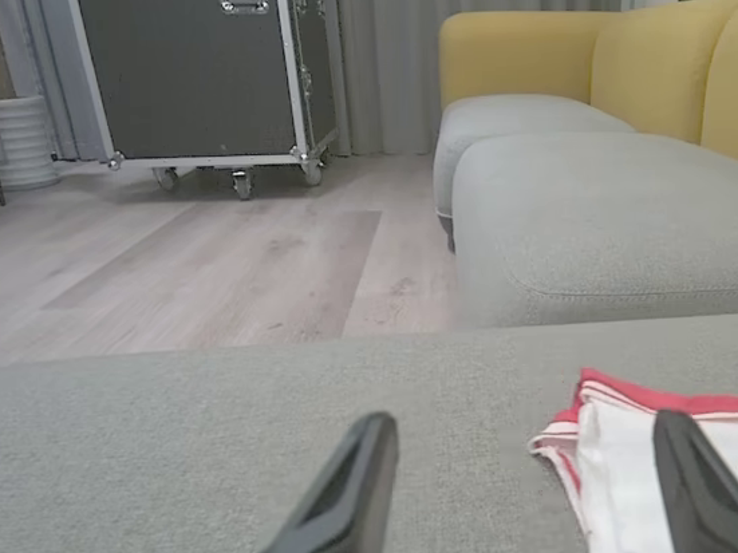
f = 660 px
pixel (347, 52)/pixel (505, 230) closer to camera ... Pixel (505, 230)
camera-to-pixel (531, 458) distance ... 0.28 metres
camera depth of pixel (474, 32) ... 2.72 metres
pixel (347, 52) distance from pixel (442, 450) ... 3.52 metres
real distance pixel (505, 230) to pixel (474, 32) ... 2.11 metres
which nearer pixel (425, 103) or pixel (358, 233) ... Pixel (358, 233)
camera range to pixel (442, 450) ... 0.29 metres
